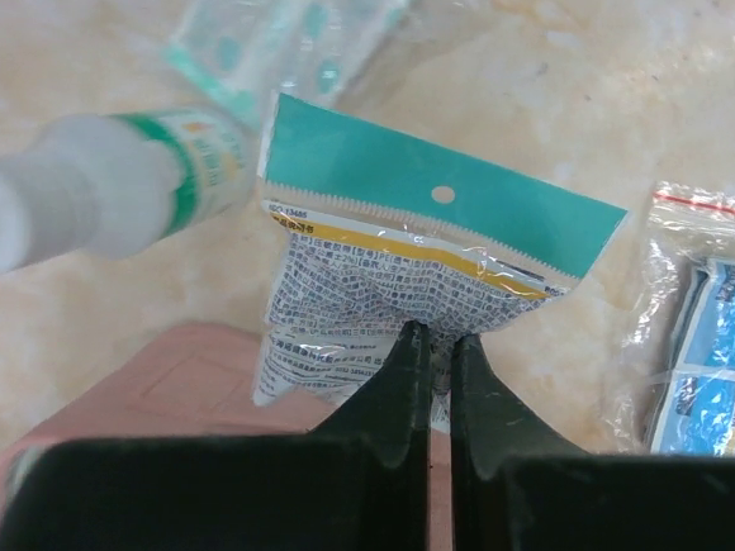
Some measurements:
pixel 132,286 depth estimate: 27 centimetres
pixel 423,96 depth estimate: 20 centimetres
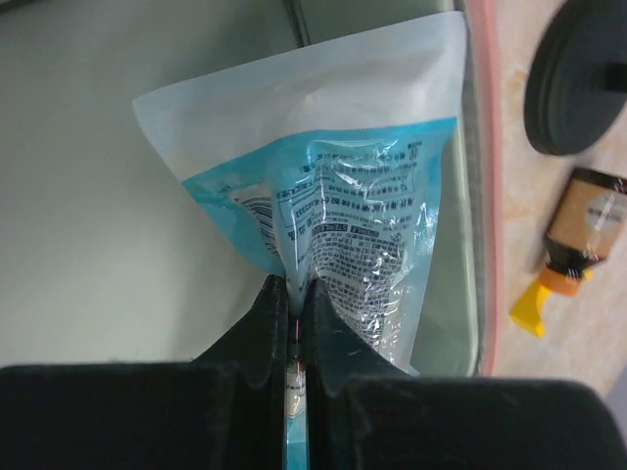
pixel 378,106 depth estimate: 11 centimetres
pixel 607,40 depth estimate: 27 centimetres
